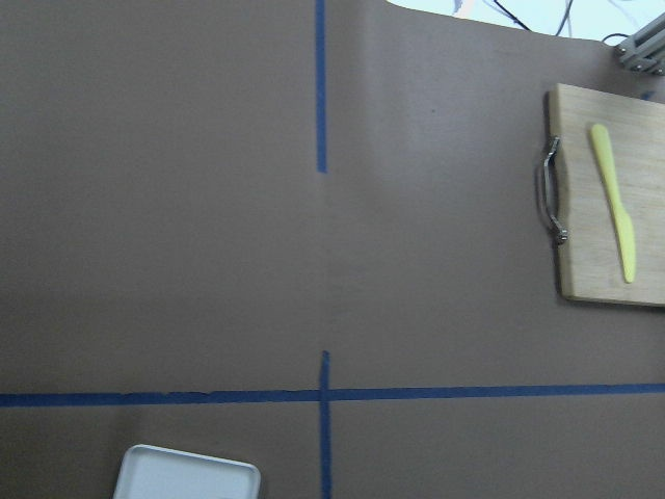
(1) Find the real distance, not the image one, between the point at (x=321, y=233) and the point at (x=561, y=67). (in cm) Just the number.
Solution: 35.4
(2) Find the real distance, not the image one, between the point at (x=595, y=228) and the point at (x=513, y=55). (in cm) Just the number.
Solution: 21.3
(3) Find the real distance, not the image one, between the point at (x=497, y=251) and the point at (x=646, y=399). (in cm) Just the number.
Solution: 22.5
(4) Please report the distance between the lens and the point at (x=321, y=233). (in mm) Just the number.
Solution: 454
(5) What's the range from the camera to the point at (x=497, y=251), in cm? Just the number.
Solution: 49.5
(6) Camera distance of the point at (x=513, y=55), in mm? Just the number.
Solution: 545
